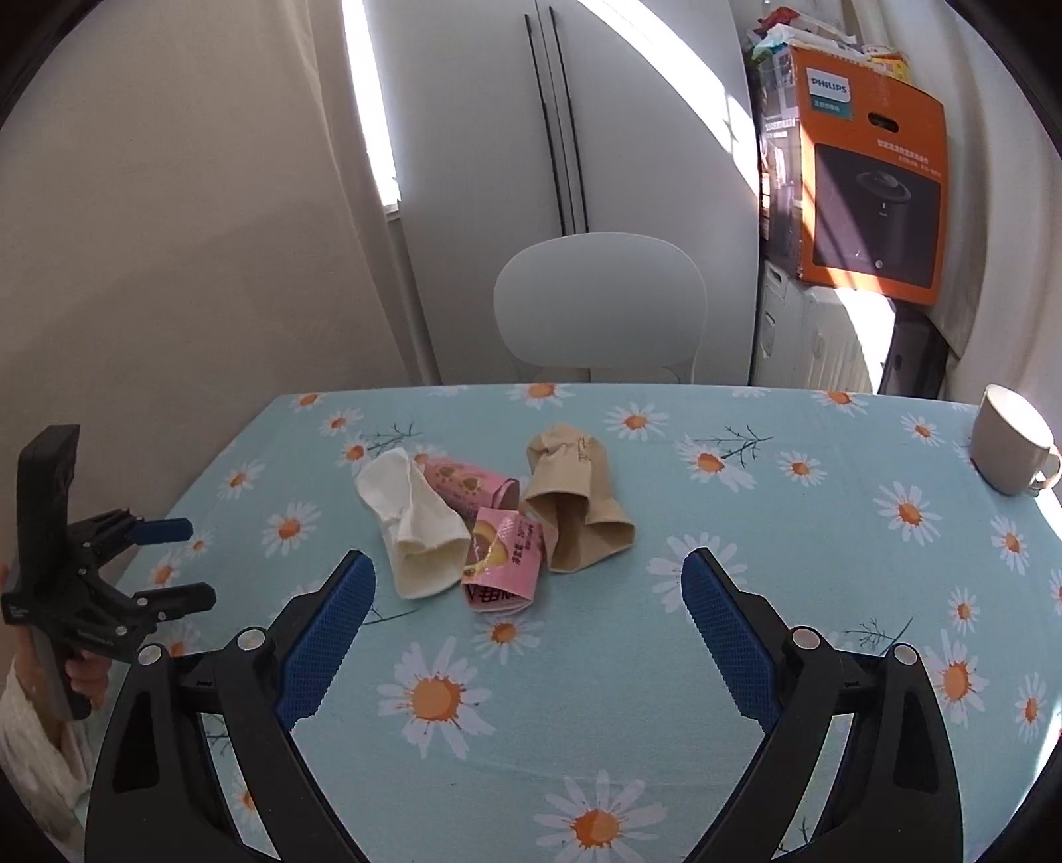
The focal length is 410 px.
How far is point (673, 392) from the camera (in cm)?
35.9
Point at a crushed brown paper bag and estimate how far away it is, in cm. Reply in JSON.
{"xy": [588, 526], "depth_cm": 23.0}
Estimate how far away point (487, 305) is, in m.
1.150
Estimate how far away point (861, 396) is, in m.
0.306
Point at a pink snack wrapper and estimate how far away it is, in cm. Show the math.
Position in the image: (499, 576)
Edges: (468, 555), (538, 570)
Apparent size = sqrt((538 - 468)^2 + (570 - 555)^2) = 72 px
True size ≈ 3.9 cm
Distance = focal length * true size / apparent size = 410 * 3.9 / 72 = 22.2 cm
